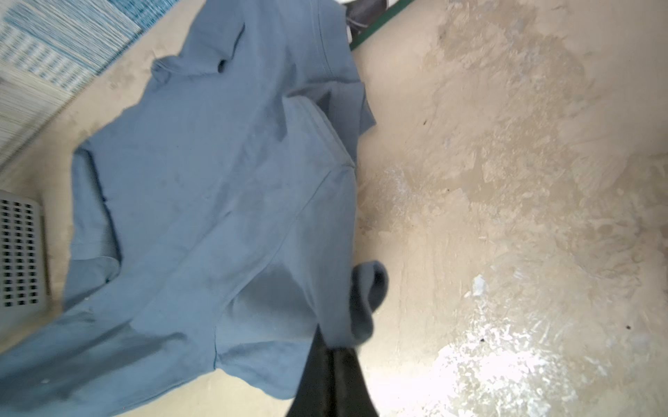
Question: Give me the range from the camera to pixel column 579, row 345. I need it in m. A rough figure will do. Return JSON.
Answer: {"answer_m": 0.17}

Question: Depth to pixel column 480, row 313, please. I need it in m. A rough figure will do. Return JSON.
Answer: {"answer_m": 0.19}

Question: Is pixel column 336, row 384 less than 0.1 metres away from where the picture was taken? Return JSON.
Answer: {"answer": true}

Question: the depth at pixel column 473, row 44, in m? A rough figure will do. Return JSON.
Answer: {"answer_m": 0.22}

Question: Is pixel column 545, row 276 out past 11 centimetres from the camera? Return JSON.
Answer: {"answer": true}

